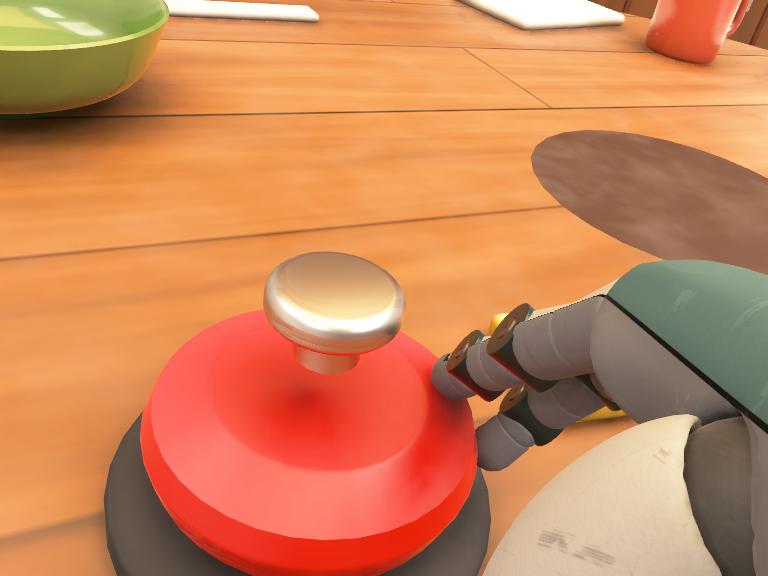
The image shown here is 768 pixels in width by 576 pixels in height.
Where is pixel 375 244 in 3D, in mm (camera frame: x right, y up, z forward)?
(-4, 21, 358)

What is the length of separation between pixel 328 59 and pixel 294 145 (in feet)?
0.563

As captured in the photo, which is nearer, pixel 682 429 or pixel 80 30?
pixel 682 429

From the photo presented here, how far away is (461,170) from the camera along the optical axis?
44.7 centimetres

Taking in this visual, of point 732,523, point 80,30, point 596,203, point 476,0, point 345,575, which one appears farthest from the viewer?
point 476,0

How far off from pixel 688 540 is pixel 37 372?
0.231 meters

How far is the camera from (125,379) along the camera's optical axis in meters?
0.255

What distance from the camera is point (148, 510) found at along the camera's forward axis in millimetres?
199

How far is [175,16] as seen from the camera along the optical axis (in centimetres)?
59.9

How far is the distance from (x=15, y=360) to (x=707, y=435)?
237mm

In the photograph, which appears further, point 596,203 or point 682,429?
point 596,203

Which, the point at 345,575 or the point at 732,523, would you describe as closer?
the point at 732,523

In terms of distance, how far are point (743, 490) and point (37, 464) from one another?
0.205 m

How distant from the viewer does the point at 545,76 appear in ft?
2.102

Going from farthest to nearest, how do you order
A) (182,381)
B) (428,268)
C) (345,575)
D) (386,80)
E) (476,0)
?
(476,0)
(386,80)
(428,268)
(182,381)
(345,575)

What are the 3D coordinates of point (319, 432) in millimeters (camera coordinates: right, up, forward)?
(-17, -37, 188)

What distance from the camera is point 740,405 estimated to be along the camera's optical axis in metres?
0.081

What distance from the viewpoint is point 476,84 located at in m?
0.590

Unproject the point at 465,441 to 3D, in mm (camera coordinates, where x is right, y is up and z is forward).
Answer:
(23, -42, 201)

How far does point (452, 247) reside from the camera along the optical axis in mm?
368

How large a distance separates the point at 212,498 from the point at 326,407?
39 mm

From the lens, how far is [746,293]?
98 millimetres

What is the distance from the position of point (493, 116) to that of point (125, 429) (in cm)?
38.2
